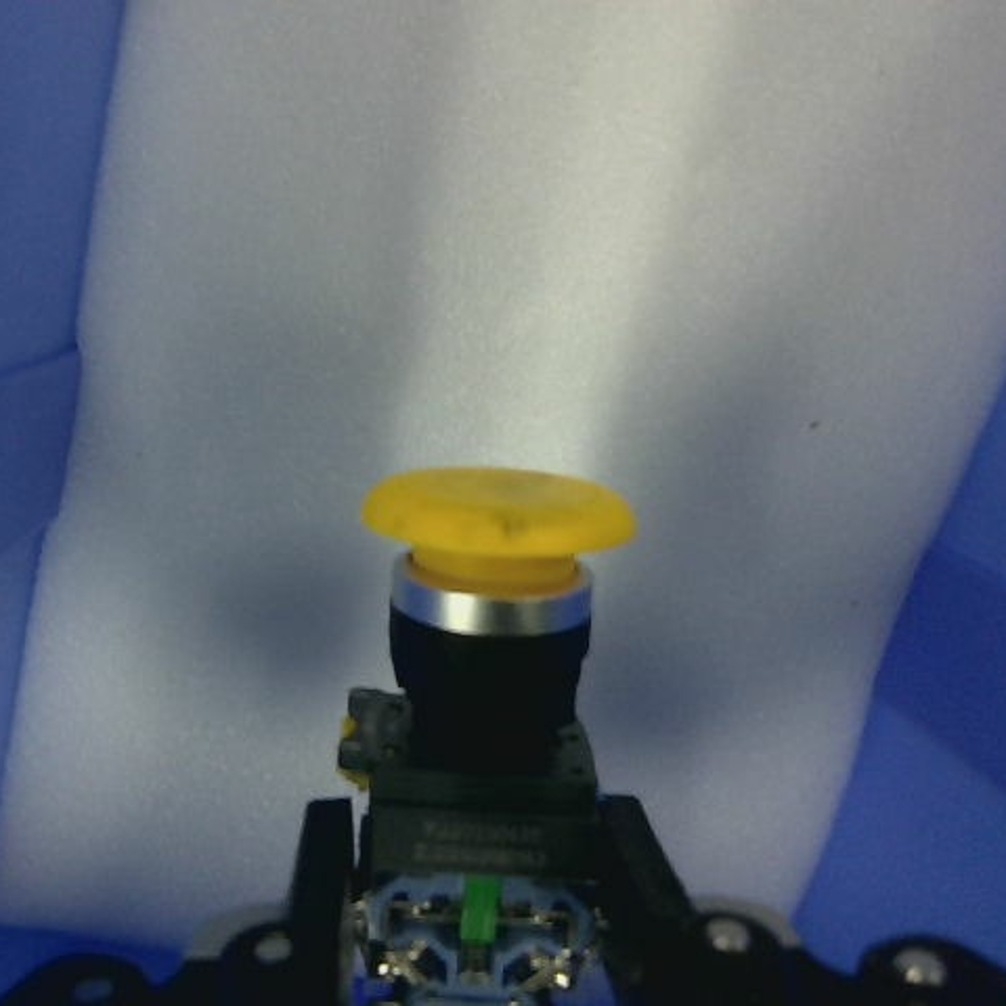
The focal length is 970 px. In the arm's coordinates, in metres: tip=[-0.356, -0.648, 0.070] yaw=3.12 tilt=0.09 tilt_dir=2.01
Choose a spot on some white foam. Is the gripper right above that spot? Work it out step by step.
White foam: at (698, 256)
Spot straight below the gripper: (470, 853)
Offset right in the picture ≈ 0.049 m
Offset up in the picture ≈ 0.096 m
Picture right, in the arm's axes = (cos(yaw), sin(yaw)) = (cos(3.12), sin(3.12)) = (-1.000, 0.022)
Picture up, in the arm's axes = (-sin(yaw), cos(yaw)) = (-0.022, -1.000)
Move = offset right * picture right + offset up * picture up = 0.049 * (-1.000, 0.022) + 0.096 * (-0.022, -1.000) = (-0.051, -0.095) m
New position = tip + move = (-0.356, -0.648) + (-0.051, -0.095) = (-0.407, -0.743) m
Length of the move = sqrt((-0.051)^2 + (-0.095)^2) = 0.108 m
Lined up (within 0.02 m)? 0.108 >= 0.02, so no
